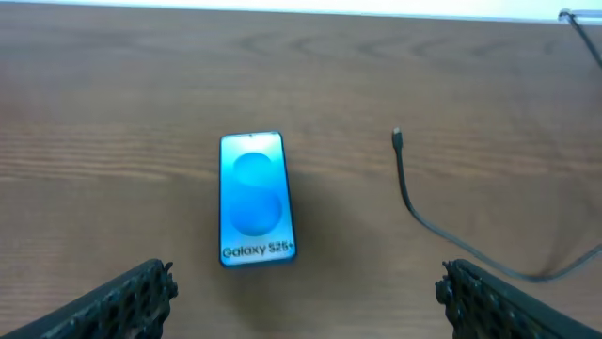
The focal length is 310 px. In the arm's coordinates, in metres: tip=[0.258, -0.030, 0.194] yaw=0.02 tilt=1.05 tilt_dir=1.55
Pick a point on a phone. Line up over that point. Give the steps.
Phone: pixel (258, 241)
Where the gripper would land: below the image
Offset right in the image ≈ -0.027 m
Offset up in the image ≈ 0.083 m
Image right, in the arm's axes = (cos(yaw), sin(yaw)) = (cos(0.02), sin(0.02)) = (1.000, 0.020)
Image up, in the arm's axes = (-sin(yaw), cos(yaw)) = (-0.020, 1.000)
Move = offset right × image right + offset up × image up = -0.027 × (1.000, 0.020) + 0.083 × (-0.020, 1.000) = (-0.029, 0.082) m
Target = tip + move = (0.258, -0.030) + (-0.029, 0.082) = (0.229, 0.052) m
Distance to move = √((-0.029)² + 0.082²) = 0.087 m
Lined up already (within 0.02 m)? 0.087 ≥ 0.02, so no
